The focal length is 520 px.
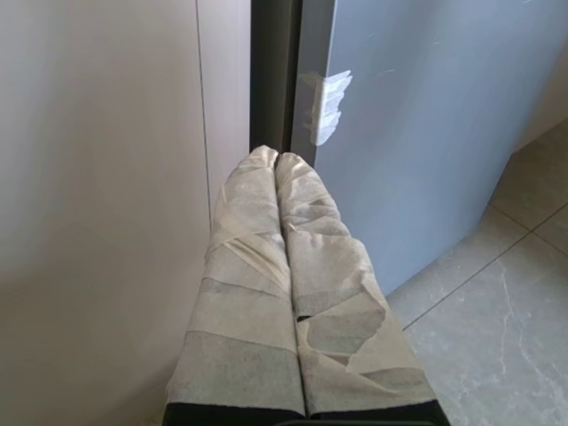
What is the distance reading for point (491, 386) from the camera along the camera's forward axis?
1095mm

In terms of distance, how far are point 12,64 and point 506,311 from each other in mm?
1119

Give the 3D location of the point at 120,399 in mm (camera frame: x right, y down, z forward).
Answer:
(-277, 312, 873)

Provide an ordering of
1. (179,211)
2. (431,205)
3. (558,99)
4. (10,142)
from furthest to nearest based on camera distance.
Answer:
1. (558,99)
2. (431,205)
3. (179,211)
4. (10,142)

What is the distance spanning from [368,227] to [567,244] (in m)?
0.728

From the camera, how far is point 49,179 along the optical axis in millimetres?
511

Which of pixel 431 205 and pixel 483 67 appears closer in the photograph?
pixel 483 67

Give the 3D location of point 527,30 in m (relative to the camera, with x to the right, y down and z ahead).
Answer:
(0.364, -0.277, 0.836)

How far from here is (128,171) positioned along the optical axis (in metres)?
0.575

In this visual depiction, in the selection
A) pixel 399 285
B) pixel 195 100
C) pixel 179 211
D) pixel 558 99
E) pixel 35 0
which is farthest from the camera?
pixel 558 99

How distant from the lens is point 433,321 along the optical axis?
3.890 ft

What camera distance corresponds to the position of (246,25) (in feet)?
1.855

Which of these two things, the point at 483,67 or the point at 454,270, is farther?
the point at 454,270

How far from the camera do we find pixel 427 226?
1073 mm

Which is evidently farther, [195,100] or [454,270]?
[454,270]

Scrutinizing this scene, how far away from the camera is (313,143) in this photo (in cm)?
63.7

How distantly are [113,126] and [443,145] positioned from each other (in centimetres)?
56.3

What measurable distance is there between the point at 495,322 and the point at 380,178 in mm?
574

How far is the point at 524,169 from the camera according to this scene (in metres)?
1.547

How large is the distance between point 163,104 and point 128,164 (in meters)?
0.078

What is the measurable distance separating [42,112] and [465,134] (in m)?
0.691

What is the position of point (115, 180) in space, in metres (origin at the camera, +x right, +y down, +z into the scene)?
(-0.190, -0.037, 0.572)

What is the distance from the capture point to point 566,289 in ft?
4.160
